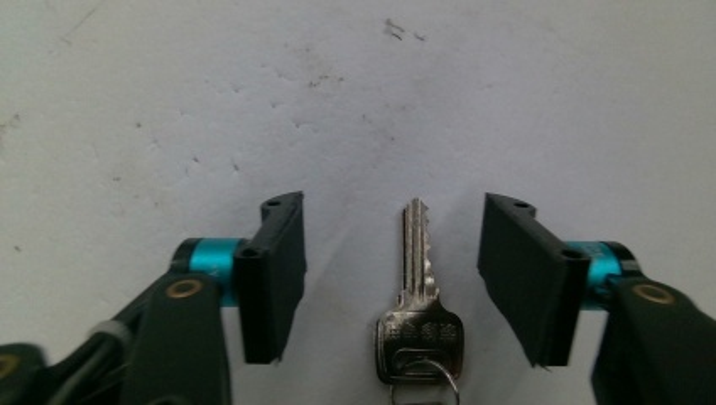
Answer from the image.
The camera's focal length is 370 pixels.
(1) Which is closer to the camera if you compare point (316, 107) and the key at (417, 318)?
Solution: The key at (417, 318).
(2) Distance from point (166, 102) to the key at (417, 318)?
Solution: 0.113m.
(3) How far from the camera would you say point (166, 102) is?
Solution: 0.130m.
